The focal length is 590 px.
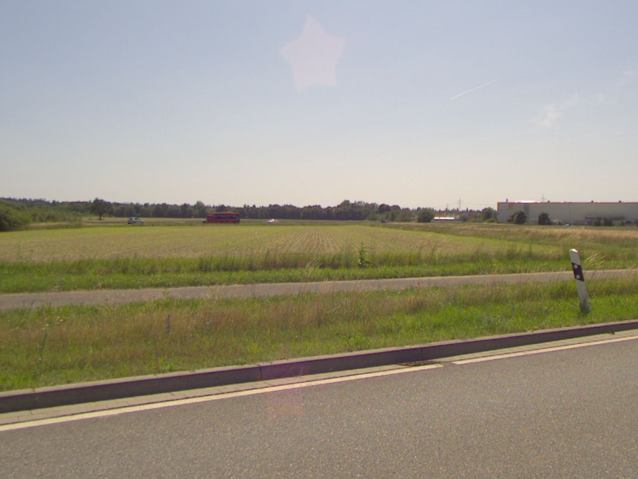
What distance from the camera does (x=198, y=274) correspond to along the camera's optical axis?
534 inches

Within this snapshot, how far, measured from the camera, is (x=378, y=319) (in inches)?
321

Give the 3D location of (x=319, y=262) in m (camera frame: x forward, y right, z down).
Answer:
(16.27, 0.01, 0.61)

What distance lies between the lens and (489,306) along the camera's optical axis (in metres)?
9.40

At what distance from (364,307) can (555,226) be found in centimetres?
4519

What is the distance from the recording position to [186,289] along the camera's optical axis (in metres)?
12.0

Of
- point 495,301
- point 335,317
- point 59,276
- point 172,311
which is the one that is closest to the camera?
point 172,311

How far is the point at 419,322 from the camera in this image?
842 cm

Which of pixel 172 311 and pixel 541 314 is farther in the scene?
pixel 541 314

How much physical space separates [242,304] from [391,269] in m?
6.52

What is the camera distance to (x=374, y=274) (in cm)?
1516

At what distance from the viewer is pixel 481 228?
211ft

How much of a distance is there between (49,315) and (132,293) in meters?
2.68

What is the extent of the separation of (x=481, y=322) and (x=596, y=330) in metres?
1.80

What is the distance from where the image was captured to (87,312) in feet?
30.3

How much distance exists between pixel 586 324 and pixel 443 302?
2.12m

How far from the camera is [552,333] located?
26.2 ft

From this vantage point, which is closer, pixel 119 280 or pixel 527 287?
pixel 527 287

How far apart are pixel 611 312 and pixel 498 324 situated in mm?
2253

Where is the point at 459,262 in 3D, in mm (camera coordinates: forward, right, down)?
(17638, 4205, 639)

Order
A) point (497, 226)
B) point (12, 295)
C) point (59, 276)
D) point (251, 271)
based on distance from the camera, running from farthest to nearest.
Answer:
point (497, 226)
point (251, 271)
point (59, 276)
point (12, 295)

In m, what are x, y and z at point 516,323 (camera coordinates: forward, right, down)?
(8.10, 2.69, 1.10)

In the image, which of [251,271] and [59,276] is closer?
[59,276]
